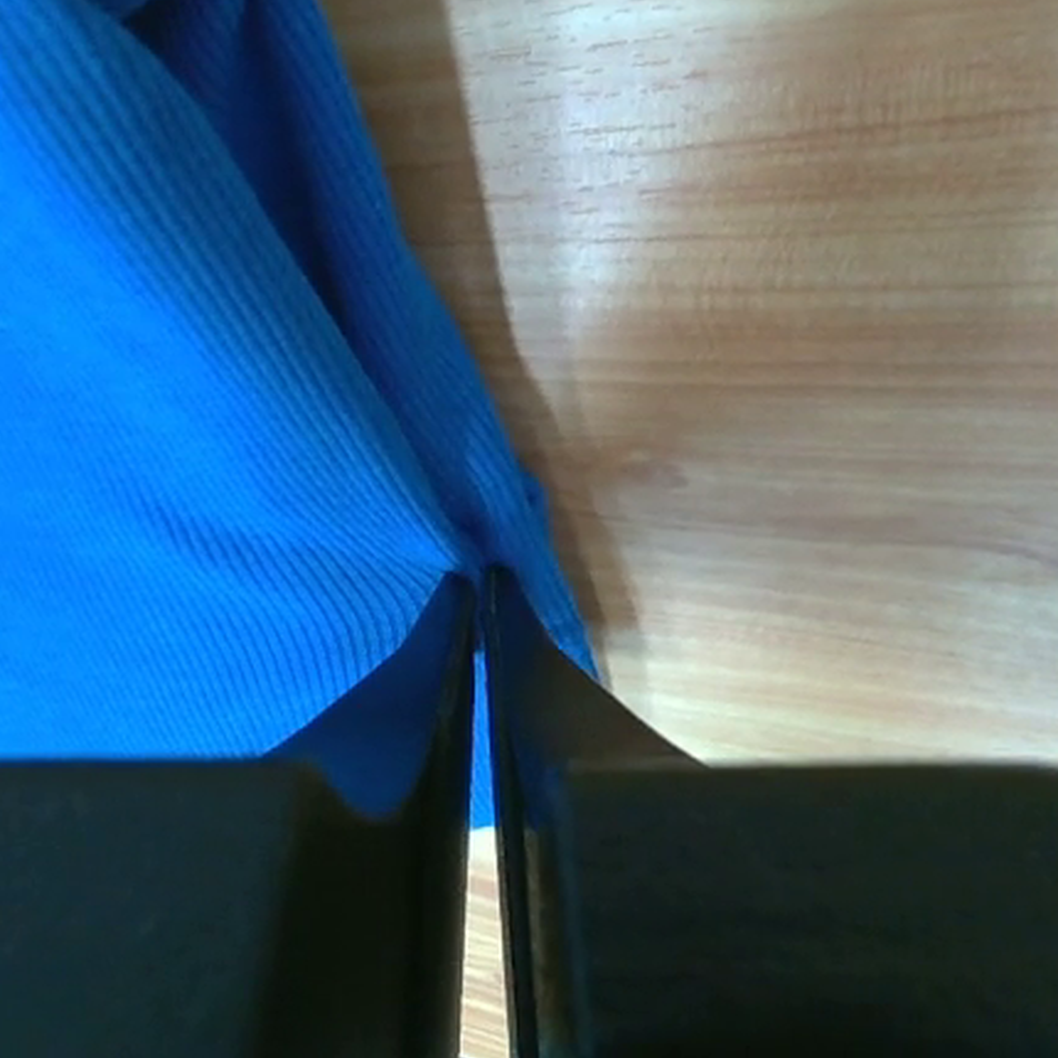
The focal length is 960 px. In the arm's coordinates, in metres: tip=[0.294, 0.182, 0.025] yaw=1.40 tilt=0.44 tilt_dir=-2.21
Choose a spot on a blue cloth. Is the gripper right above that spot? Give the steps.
Blue cloth: at (109, 436)
Going straight down, the gripper lands at: (510, 549)
Error right in the picture ≈ -0.047 m
Error up in the picture ≈ 0.031 m
Picture right, in the arm's axes = (cos(yaw), sin(yaw)) = (cos(1.40), sin(1.40)) = (0.170, 0.985)
Picture up, in the arm's axes = (-sin(yaw), cos(yaw)) = (-0.985, 0.170)
Move = error right × picture right + error up × picture up = -0.047 × (0.170, 0.985) + 0.031 × (-0.985, 0.170) = (-0.039, -0.041) m
Target = tip + move = (0.294, 0.182) + (-0.039, -0.041) = (0.255, 0.141) m
Length of the move = √((-0.039)² + (-0.041)²) = 0.057 m
Lined up (within 0.02 m)? 0.057 ≥ 0.02, so no
